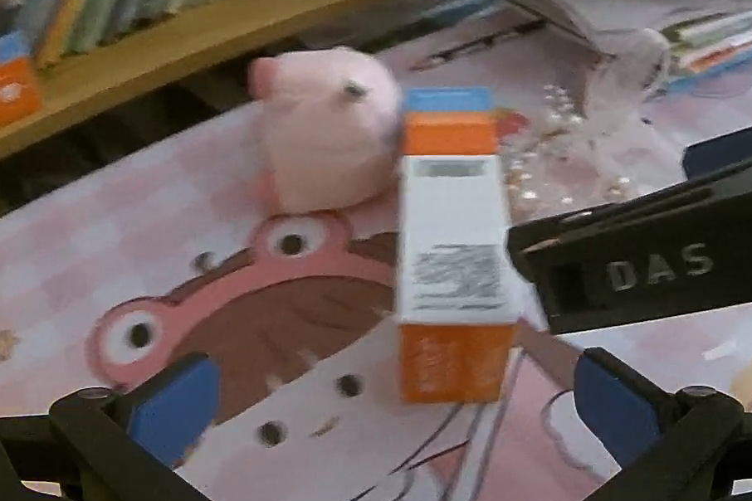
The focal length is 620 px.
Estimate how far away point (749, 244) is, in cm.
9.3
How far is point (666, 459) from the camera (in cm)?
7.4
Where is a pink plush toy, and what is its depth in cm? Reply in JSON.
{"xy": [330, 105], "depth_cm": 27.5}
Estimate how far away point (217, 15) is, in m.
0.427
